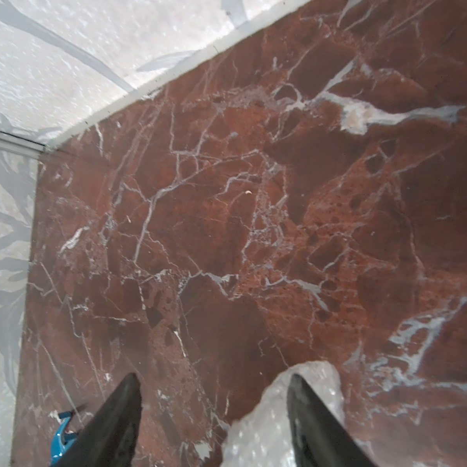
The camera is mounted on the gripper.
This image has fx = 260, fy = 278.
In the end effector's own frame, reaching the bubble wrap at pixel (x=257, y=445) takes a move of 35 mm to the right, 142 mm down and 53 mm forward.
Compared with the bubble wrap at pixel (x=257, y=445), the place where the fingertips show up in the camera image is higher.
